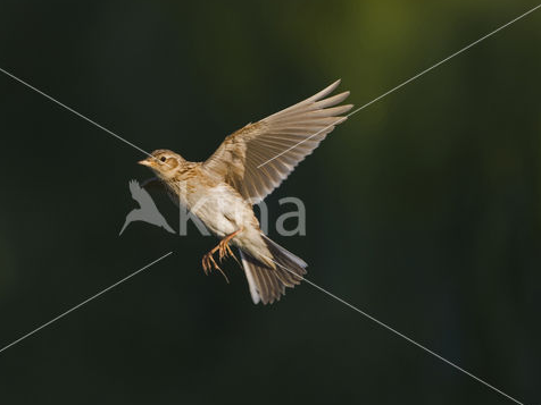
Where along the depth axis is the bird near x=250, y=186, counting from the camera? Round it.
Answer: about 95 centimeters
